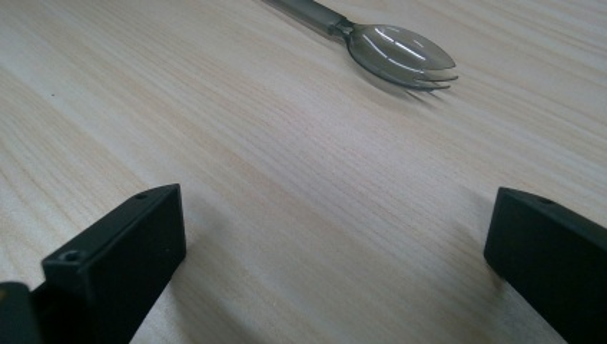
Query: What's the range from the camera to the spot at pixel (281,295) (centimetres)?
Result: 9.2 cm
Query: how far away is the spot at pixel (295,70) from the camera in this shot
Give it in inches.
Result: 5.2 in
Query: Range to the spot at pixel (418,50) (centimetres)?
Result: 12.9 cm
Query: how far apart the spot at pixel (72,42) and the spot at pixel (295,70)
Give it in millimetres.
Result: 102 mm
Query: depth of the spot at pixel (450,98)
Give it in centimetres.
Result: 12.5 cm
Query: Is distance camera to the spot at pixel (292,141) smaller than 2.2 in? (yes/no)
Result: No
